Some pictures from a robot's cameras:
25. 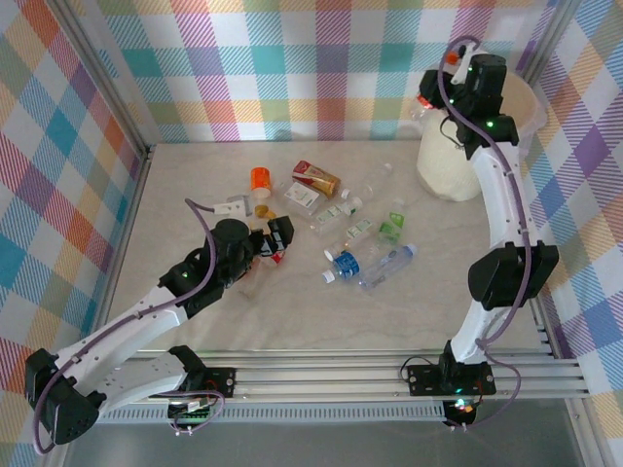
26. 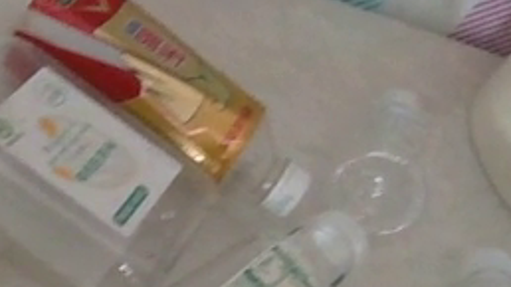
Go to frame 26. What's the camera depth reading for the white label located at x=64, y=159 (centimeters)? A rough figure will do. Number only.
36
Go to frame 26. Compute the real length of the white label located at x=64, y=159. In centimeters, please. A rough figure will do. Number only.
9
